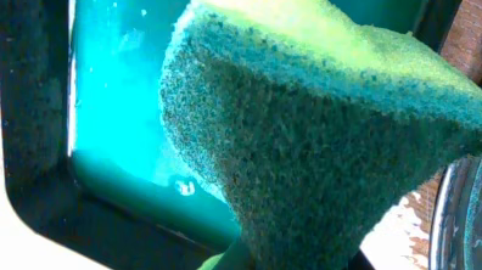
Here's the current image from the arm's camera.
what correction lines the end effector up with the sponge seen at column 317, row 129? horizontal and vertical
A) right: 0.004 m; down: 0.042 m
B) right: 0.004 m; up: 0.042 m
B) right: 0.004 m; up: 0.042 m
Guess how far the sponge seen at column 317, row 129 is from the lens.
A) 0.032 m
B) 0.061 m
B) 0.061 m
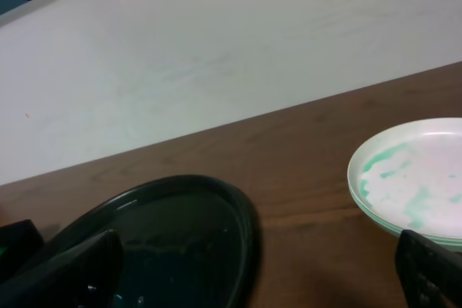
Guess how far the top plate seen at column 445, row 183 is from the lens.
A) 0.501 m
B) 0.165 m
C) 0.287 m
C) 0.287 m
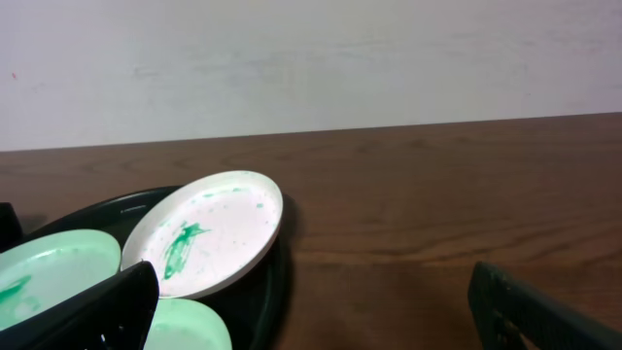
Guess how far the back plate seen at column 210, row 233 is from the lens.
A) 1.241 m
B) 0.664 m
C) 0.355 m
C) 0.355 m
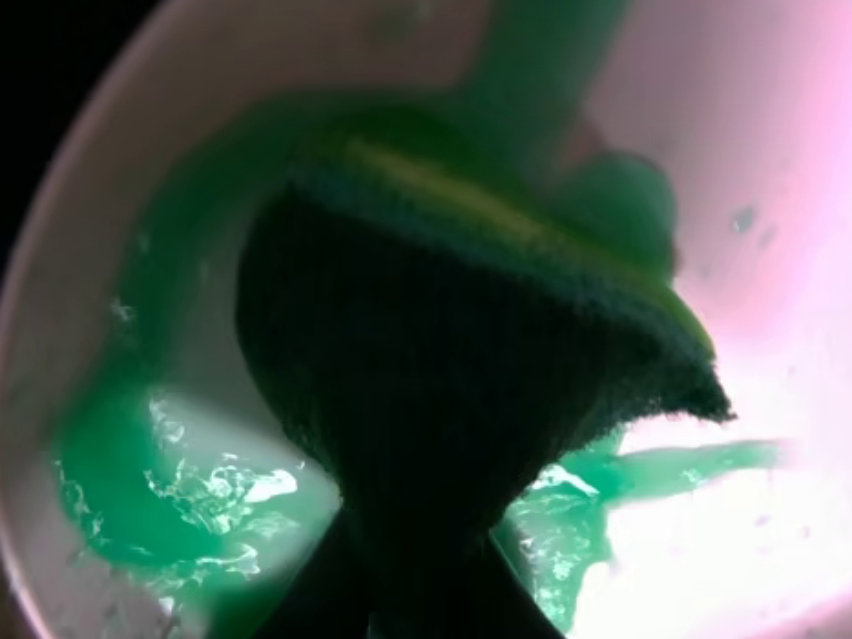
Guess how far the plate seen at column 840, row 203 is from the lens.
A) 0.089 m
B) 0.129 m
A) 0.089 m
